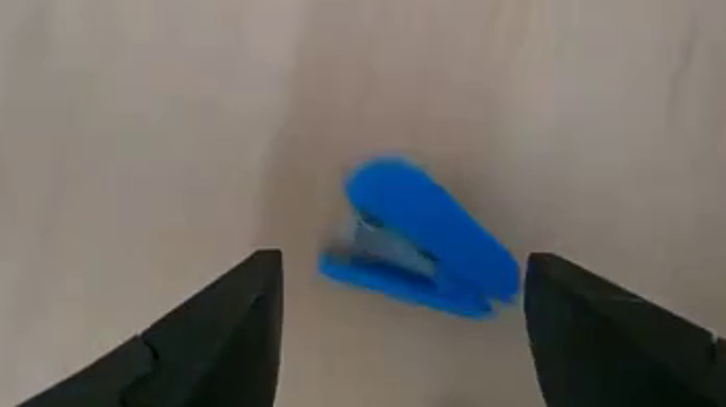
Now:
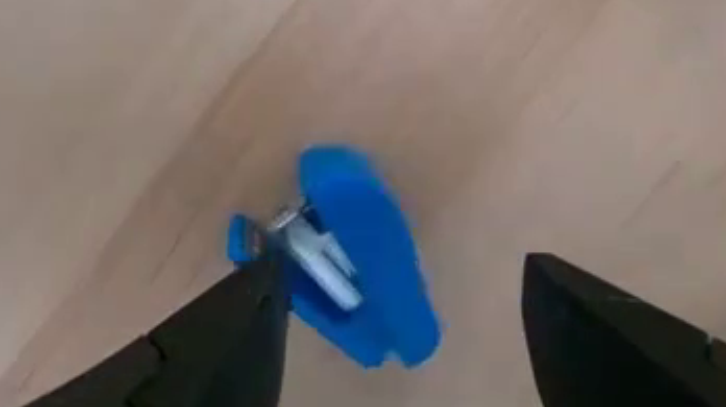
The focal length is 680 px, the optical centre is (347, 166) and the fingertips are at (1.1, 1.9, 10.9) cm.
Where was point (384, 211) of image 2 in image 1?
[432, 195]
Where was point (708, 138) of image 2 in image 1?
[702, 12]
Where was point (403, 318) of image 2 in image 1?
[482, 270]
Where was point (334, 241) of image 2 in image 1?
[396, 230]
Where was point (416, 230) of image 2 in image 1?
[466, 202]
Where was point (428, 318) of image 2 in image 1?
[510, 264]
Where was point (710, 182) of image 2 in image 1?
out of view
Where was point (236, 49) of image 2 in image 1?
[271, 118]
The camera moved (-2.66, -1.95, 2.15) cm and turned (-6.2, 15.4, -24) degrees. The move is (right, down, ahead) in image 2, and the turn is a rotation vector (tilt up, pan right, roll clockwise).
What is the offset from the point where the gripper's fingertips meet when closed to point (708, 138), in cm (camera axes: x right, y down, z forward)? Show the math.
In image 1: (702, 12)
Lens distortion: small
Corrected for the turn = (702, 12) rotated by (6.2, -15.4, 24) degrees = (544, 65)
Disparity in x = 544 - 708 = -164 px
Pixels from centre = 544 - 347 = 197 px
Depth = (focal length * move right - pixels from centre * move ahead) / disparity = (680 * (-2.66) - 197 * 2.15) / (-164) = (-1808.8 - 423.55) / (-164) = -2232.35 / (-164) = 13.6 cm
Right of the camera = (x - centre x) * depth / focal length = (708 - 347) * 13.6 / 680 = 7.2 cm
Down from the camera = (y - centre y) * depth / focal length = (138 - 166) * 13.6 / 680 = -0.6 cm
From the fingertips = (right, down, depth) - fingertips = (7.2, -0.6, 13.6) - (1.1, 1.9, 10.9) = (6.1, -2.5, 2.7) cm
Between the fingers? no
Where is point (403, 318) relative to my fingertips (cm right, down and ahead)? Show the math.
In image 1: (482, 270)
Lens distortion: small
Corrected for the turn = (482, 270) rotated by (6.2, -15.4, 24) degrees = (264, 204)
Disparity in x = 264 - 403 = -139 px
Pixels from centre = 264 - 347 = -83 px
Depth = (focal length * move right - pixels from centre * move ahead) / disparity = (680 * (-2.66) - (-83) * 2.15) / (-139) = (-1808.8 - (-178.45)) / (-139) = -1630.35 / (-139) = 11.7 cm
Right of the camera = (x - centre x) * depth / focal length = (403 - 347) * 11.7 / 680 = 1.0 cm
Down from the camera = (y - centre y) * depth / focal length = (318 - 166) * 11.7 / 680 = 2.6 cm
From the fingertips = (right, down, depth) - fingertips = (1.0, 2.6, 11.7) - (1.1, 1.9, 10.9) = (-0.1, 0.7, 0.8) cm
Between the fingers? maybe
